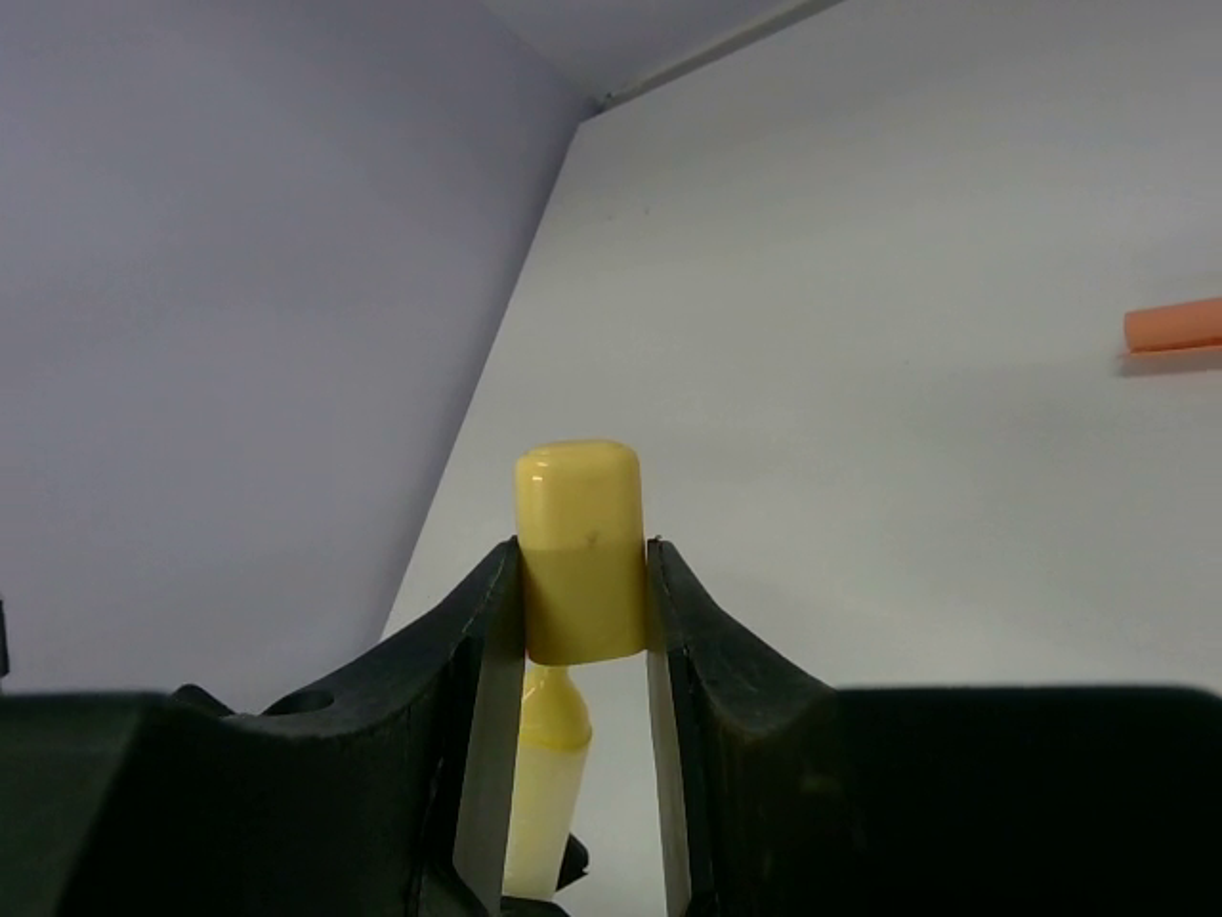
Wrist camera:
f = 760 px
**Question:** How long is the yellow cap located at (x=579, y=488) at its longest point? In cm, please.
**Answer:** 4.0

**Question:** need width of the yellow cap located at (x=579, y=488)
In cm, please.
**Answer:** 2.2

**Question:** I'd like to know which is nearer the camera: the orange highlighter or the yellow cap located at (x=579, y=488).
**Answer:** yellow cap

